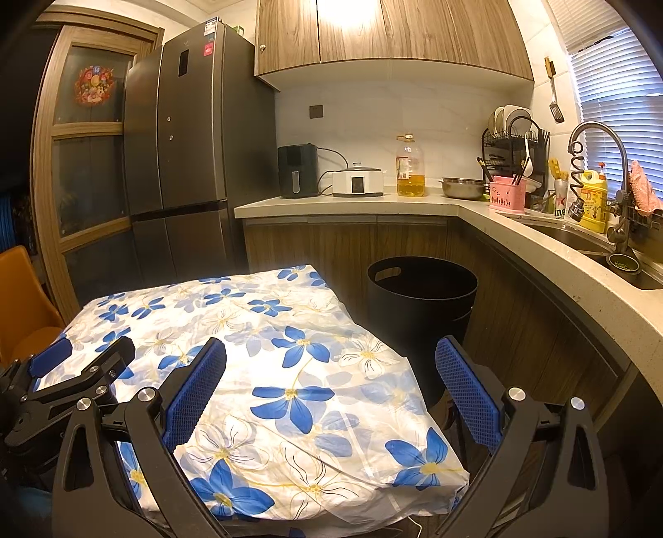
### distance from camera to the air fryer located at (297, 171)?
51.0 inches

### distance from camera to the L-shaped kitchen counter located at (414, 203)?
37.5 inches

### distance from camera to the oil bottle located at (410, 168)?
47.8 inches

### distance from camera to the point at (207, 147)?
35.8 inches

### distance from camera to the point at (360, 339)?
17.0 inches

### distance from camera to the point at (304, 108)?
55.2 inches

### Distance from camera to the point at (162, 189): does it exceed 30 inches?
Yes

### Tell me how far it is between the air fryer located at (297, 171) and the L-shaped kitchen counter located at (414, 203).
26.3 inches

